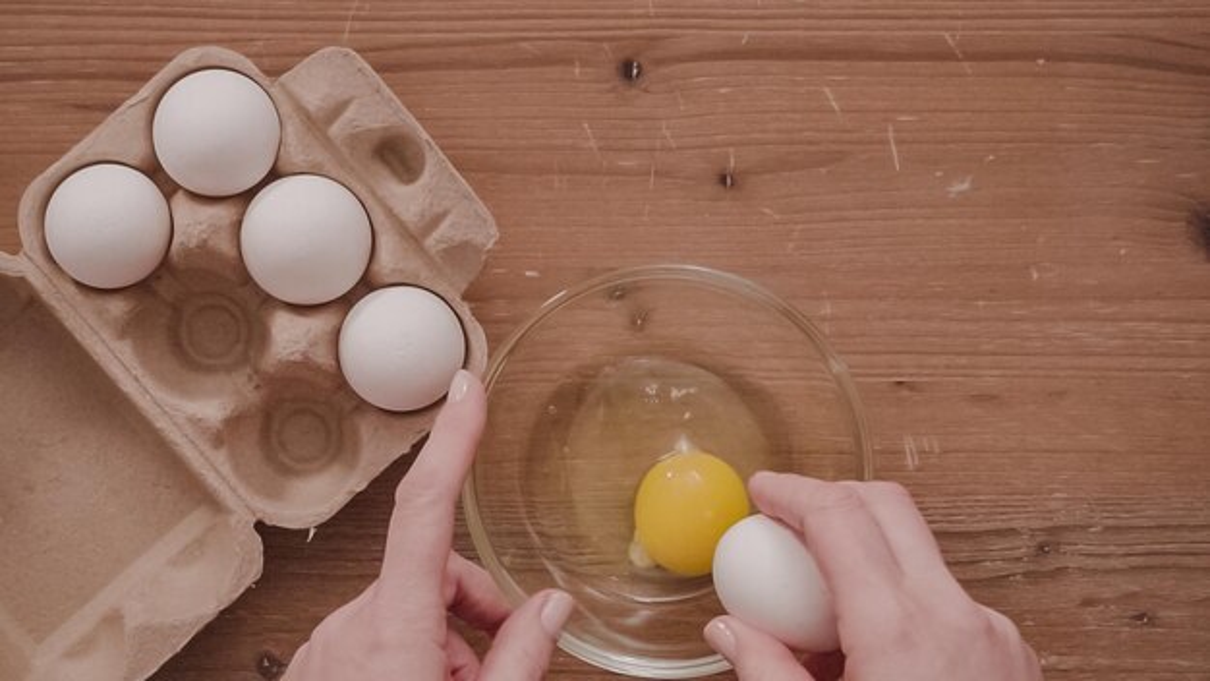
> Determine the physical width of the egg yolk.
a: 0.180 meters
b: 0.089 meters
c: 0.044 meters
c
> How long is the white egg @ (x=776, y=585), measured along its longest visible side?
a: 0.020 meters
b: 0.051 meters
c: 0.032 meters
d: 0.081 meters
b
